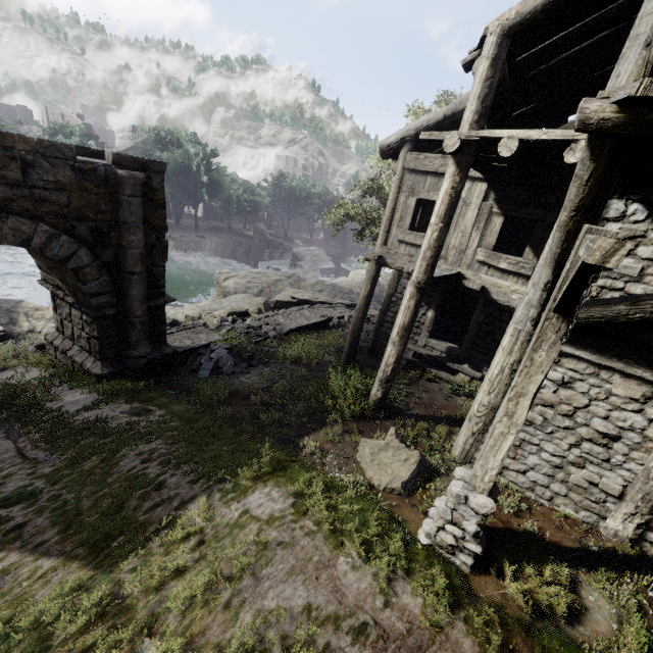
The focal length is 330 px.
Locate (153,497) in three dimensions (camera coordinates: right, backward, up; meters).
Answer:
(-2.71, -5.12, -2.68)

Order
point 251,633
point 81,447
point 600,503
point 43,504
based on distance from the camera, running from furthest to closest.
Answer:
point 81,447 > point 600,503 > point 43,504 > point 251,633

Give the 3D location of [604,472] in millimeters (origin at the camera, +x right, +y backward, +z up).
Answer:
(4660, -5473, -2454)

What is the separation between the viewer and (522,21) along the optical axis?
17.2 ft

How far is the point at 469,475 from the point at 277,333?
1147cm

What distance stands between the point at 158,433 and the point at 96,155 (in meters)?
8.02

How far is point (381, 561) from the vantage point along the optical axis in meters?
4.47

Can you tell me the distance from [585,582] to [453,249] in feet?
23.6

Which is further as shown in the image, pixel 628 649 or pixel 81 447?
pixel 81 447

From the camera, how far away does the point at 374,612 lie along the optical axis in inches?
152

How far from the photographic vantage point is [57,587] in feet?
12.5

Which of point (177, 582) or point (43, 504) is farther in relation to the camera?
point (43, 504)

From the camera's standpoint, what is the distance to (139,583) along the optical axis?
393 cm

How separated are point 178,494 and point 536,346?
18.2 ft

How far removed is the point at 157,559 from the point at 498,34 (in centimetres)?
942

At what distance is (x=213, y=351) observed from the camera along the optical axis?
1153 cm

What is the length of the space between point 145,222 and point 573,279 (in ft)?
30.5

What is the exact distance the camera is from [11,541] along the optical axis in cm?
425

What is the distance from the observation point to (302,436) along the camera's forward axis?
7.33 meters

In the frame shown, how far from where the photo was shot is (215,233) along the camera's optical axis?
168 ft

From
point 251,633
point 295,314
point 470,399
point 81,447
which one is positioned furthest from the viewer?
point 295,314

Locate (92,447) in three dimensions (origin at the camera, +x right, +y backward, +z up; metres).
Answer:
(-4.33, -6.04, -2.24)

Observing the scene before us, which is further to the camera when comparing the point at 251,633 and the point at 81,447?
the point at 81,447
